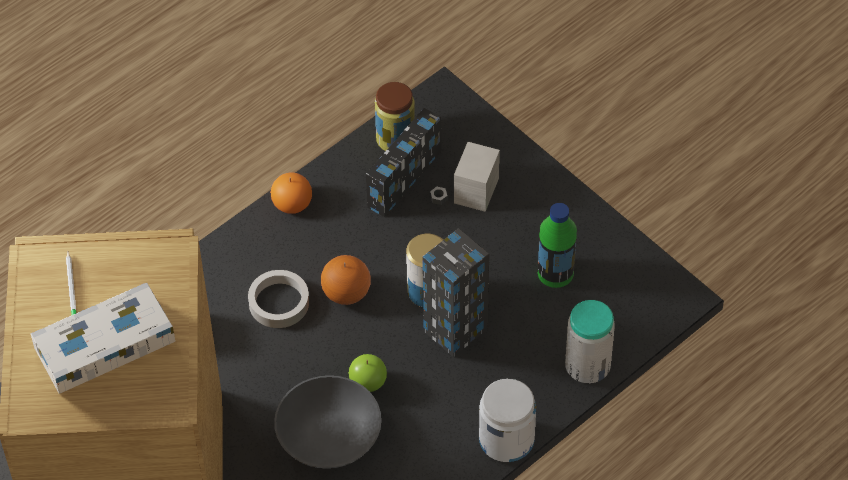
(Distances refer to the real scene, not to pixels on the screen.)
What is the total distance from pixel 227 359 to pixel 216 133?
4.923 feet

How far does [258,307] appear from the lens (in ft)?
12.480

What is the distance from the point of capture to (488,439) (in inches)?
142.63

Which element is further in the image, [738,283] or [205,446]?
[738,283]

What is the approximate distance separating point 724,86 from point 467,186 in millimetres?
1516

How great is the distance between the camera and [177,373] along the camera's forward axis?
324.7 cm

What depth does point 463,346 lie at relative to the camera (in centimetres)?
377.6

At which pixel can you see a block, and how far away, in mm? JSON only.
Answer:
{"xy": [476, 176], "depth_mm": 3884}

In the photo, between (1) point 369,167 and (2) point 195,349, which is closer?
(2) point 195,349

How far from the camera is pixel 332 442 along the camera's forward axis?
3.681m

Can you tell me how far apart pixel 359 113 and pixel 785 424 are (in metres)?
1.182

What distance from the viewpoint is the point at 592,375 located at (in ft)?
12.198

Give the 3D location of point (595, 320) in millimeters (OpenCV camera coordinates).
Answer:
(263, 124, 3644)

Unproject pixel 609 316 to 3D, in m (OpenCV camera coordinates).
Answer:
(0.285, 0.118, 3.648)

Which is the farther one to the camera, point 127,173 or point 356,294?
point 127,173

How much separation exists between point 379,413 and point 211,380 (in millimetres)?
295

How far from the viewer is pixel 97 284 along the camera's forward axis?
3334 millimetres

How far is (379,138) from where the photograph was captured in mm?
3994
